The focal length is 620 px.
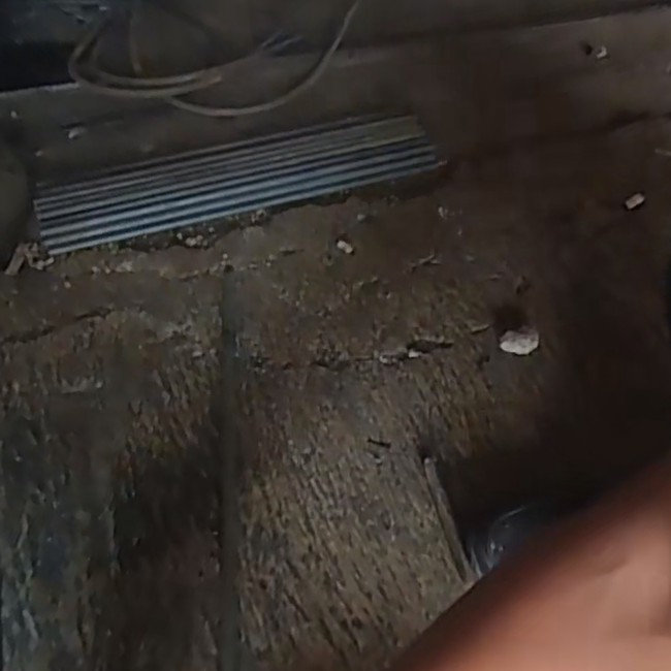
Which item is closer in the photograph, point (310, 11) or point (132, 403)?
point (132, 403)

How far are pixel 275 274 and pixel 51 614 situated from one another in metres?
0.393

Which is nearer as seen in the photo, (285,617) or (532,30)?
(285,617)

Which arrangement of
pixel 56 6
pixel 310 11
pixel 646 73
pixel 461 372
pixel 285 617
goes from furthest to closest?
1. pixel 310 11
2. pixel 56 6
3. pixel 646 73
4. pixel 461 372
5. pixel 285 617

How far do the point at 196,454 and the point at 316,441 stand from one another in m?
0.110

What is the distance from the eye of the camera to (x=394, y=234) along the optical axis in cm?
74.4

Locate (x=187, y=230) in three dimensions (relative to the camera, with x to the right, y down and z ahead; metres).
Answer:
(-0.181, -0.128, 0.753)

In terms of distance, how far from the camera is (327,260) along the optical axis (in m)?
0.716

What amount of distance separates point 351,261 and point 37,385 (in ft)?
1.165

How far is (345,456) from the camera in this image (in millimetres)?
564

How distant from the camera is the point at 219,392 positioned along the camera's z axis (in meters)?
0.605

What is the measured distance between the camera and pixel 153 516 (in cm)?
52.7

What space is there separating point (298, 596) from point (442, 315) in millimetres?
325

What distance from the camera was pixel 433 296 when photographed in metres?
0.687

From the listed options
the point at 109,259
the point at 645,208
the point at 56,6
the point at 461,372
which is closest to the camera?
the point at 461,372

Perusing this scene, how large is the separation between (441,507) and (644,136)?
2.110ft

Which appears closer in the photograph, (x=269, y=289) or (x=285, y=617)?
(x=285, y=617)

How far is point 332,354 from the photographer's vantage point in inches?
24.96

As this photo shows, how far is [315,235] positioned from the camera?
739 millimetres

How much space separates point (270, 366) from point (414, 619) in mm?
270

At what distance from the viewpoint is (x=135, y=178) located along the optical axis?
785mm

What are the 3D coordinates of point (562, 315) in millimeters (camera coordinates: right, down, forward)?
(252, -22, 688)

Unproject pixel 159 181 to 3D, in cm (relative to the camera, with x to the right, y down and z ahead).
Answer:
(-22.2, -19.5, 77.9)
